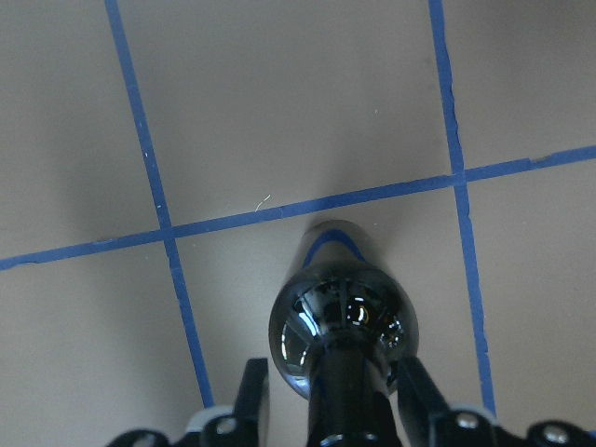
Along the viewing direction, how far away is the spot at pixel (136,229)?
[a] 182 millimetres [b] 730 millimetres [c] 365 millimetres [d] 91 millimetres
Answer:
c
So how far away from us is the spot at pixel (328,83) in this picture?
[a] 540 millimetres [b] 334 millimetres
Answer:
b
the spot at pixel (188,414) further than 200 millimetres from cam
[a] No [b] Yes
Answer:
b
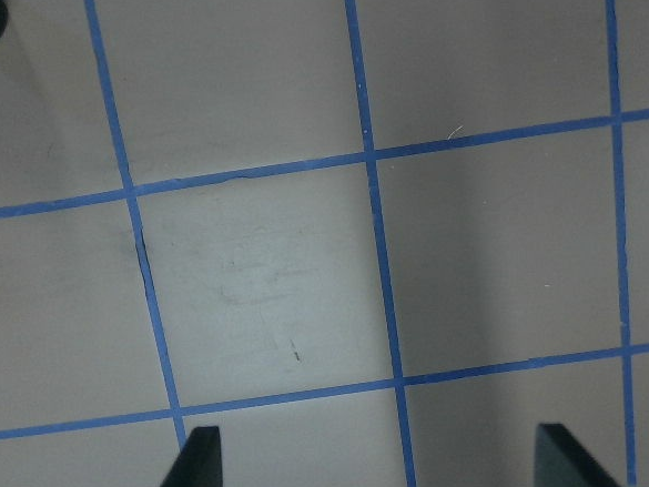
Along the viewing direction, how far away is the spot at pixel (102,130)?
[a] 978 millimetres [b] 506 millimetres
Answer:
b
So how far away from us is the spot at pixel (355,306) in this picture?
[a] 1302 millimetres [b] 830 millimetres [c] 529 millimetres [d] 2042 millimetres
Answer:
c
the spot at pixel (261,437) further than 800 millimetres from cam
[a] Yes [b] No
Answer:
b
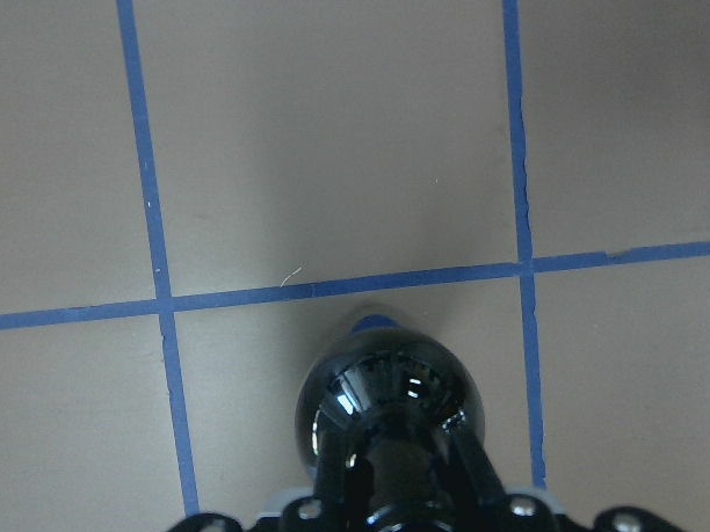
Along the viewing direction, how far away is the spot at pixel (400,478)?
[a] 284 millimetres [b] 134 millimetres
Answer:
b
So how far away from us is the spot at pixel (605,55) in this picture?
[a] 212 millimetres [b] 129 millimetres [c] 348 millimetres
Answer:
c
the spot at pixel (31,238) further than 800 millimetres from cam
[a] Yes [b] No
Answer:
b
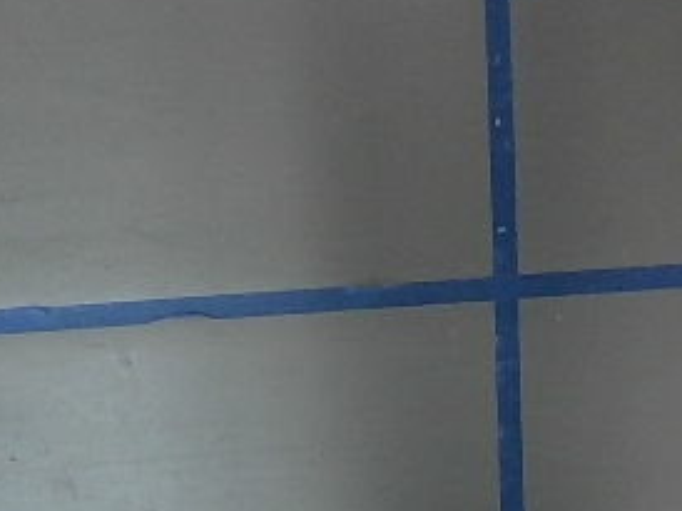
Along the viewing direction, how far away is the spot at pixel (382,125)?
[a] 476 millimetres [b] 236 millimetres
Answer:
a
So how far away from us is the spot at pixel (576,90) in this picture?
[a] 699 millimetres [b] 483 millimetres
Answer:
b
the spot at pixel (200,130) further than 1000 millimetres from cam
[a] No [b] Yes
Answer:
a
